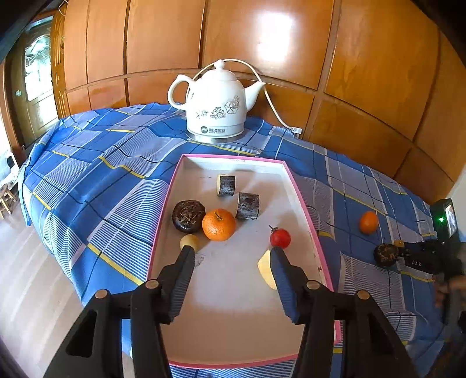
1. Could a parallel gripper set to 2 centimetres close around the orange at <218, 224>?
Nope
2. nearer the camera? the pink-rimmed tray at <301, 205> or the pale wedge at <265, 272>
The pale wedge is closer to the camera.
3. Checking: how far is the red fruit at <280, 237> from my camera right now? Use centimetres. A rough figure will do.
I'd estimate 21 centimetres.
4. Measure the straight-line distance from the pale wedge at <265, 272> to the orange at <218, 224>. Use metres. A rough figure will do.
The distance is about 0.07 metres.
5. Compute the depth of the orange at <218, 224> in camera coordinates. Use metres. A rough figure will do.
It's about 0.20 metres away.
